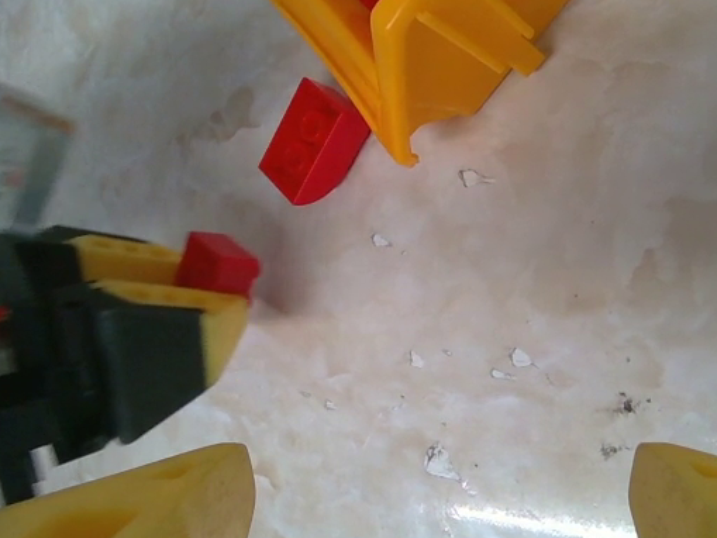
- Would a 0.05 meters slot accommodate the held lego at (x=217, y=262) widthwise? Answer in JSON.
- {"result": true}
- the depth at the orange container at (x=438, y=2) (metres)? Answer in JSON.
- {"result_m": 0.147}
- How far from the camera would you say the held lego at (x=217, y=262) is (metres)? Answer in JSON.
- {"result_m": 0.237}
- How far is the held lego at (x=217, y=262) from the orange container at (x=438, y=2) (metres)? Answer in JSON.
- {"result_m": 0.148}
